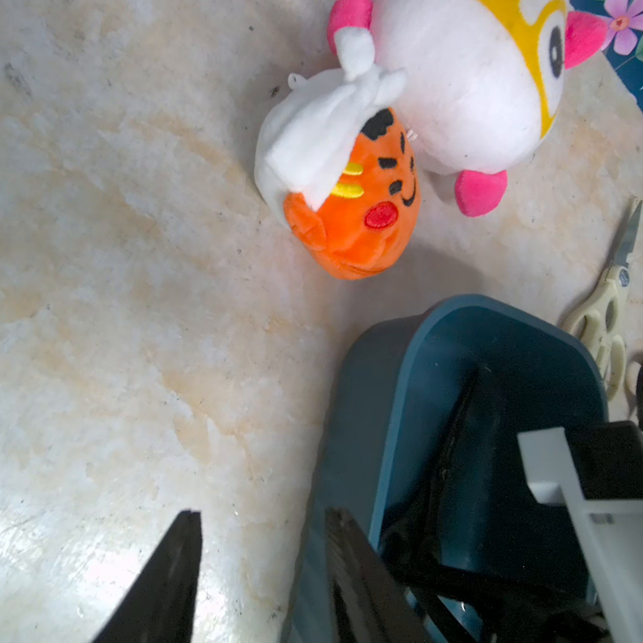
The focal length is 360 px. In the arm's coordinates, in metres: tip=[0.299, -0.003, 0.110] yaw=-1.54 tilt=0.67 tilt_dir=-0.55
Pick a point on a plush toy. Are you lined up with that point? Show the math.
Plush toy: at (334, 168)
Where the gripper would land if it went straight down: (192, 443)
Offset right in the picture ~ 0.045 m
Offset up in the picture ~ 0.116 m
Picture right, in the arm's axes = (cos(yaw), sin(yaw)) = (cos(-1.54), sin(-1.54)) = (0.031, -1.000)
Picture up, in the arm's axes = (-sin(yaw), cos(yaw)) = (1.000, 0.031)
Move = offset right * picture right + offset up * picture up = 0.045 * (0.031, -1.000) + 0.116 * (1.000, 0.031) = (0.117, -0.041) m
Target = tip + move = (0.299, -0.003) + (0.117, -0.041) = (0.416, -0.044) m
Distance to move = sqrt(0.117**2 + (-0.041)**2) = 0.124 m
Lined up (within 0.02 m)? 0.124 >= 0.02, so no
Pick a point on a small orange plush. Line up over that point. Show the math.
Small orange plush: at (355, 235)
Where the gripper would land if it went straight down: (192, 443)
Offset right in the picture ~ 0.061 m
Offset up in the picture ~ 0.093 m
Picture right, in the arm's axes = (cos(yaw), sin(yaw)) = (cos(-1.54), sin(-1.54)) = (0.031, -1.000)
Picture up, in the arm's axes = (-sin(yaw), cos(yaw)) = (1.000, 0.031)
Move = offset right * picture right + offset up * picture up = 0.061 * (0.031, -1.000) + 0.093 * (1.000, 0.031) = (0.095, -0.058) m
Target = tip + move = (0.299, -0.003) + (0.095, -0.058) = (0.394, -0.061) m
Distance to move = sqrt(0.095**2 + (-0.058)**2) = 0.111 m
Lined up before moving (within 0.02 m)? 0.111 >= 0.02, so no
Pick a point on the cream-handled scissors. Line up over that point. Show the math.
Cream-handled scissors: at (594, 320)
Where the gripper would land if it went straight down: (192, 443)
Offset right in the picture ~ 0.343 m
Offset up in the picture ~ 0.069 m
Picture right, in the arm's axes = (cos(yaw), sin(yaw)) = (cos(-1.54), sin(-1.54)) = (0.031, -1.000)
Picture up, in the arm's axes = (-sin(yaw), cos(yaw)) = (1.000, 0.031)
Move = offset right * picture right + offset up * picture up = 0.343 * (0.031, -1.000) + 0.069 * (1.000, 0.031) = (0.080, -0.341) m
Target = tip + move = (0.299, -0.003) + (0.080, -0.341) = (0.379, -0.344) m
Distance to move = sqrt(0.080**2 + (-0.341)**2) = 0.350 m
Lined up before moving (within 0.02 m)? 0.350 >= 0.02, so no
